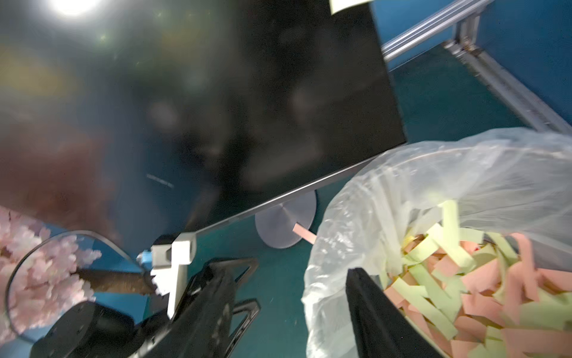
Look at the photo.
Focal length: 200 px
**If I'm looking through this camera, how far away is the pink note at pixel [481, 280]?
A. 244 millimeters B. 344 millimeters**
A

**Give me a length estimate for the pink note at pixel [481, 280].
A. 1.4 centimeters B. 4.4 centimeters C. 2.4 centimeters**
B

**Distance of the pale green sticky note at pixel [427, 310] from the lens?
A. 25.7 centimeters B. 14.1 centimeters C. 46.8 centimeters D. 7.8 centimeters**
A

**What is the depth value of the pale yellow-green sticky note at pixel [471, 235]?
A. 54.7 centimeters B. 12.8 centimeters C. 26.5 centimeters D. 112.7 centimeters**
C

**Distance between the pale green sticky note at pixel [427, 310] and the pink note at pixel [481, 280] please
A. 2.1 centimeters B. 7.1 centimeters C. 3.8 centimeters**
B

